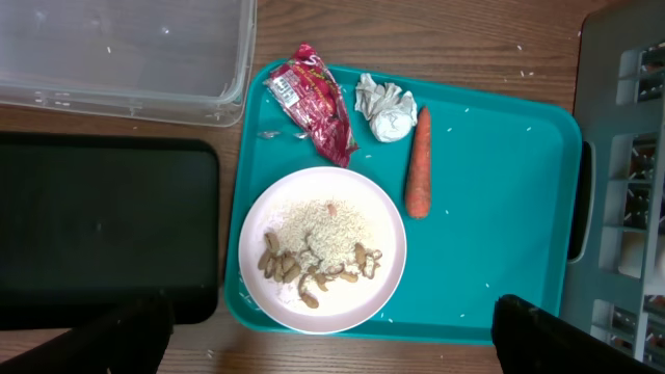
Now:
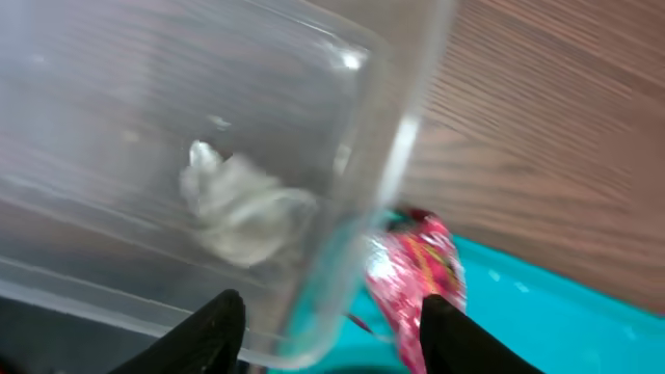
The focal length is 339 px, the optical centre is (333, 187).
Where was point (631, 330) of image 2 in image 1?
[465, 107]
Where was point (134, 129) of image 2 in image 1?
[109, 48]
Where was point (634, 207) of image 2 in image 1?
[441, 29]
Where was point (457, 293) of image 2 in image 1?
[337, 95]
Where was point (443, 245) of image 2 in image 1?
[316, 63]
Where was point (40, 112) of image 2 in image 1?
[43, 50]
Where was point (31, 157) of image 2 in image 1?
[45, 81]
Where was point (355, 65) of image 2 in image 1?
out of view
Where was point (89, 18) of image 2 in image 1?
out of view
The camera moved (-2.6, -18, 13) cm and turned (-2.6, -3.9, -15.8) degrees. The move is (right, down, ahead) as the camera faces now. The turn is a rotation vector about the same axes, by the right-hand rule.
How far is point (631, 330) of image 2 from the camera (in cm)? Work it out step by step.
Same point in image 1: (465, 107)
Lens distortion: small
Without the rotation = (465, 107) rotated by (2.6, 3.9, 15.8) degrees = (513, 132)
Shift in y = 132 − 330 = -198 px
Pixels from centre = 132 − 187 = -55 px
Depth = (focal length × move down − pixels from centre × move ahead) ÷ shift = (339 × (-18) − (-55) × 13) ÷ (-198) = (-6102 − (-715)) ÷ (-198) = -5387 ÷ (-198) = 27.2 cm
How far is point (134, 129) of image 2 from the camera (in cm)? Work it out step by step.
Same point in image 1: (109, 48)
Lens distortion: small
Without the rotation = (109, 48) rotated by (2.6, 3.9, 15.8) degrees = (183, -17)
Shift in y = -17 − 129 = -146 px
Pixels from centre = -17 − 187 = -204 px
Depth = (focal length × move down − pixels from centre × move ahead) ÷ shift = (339 × (-18) − (-204) × 13) ÷ (-146) = (-6102 − (-2652)) ÷ (-146) = -3450 ÷ (-146) = 23.6 cm
